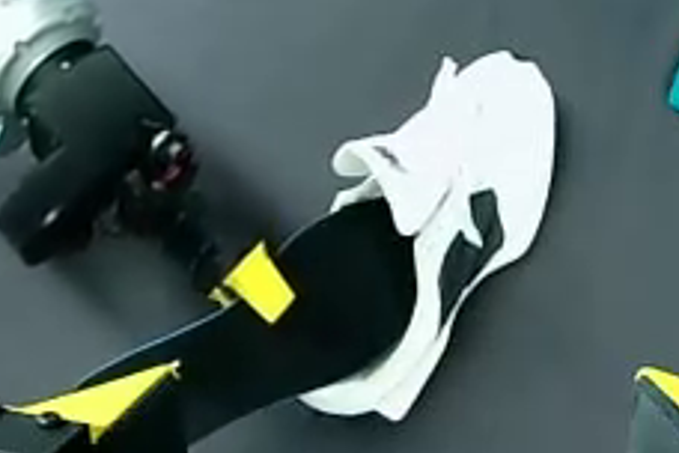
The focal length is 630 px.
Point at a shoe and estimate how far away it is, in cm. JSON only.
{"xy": [460, 177], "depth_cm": 39.6}
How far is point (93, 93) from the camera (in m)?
0.30
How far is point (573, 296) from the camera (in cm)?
43.8
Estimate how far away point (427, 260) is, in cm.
37.8
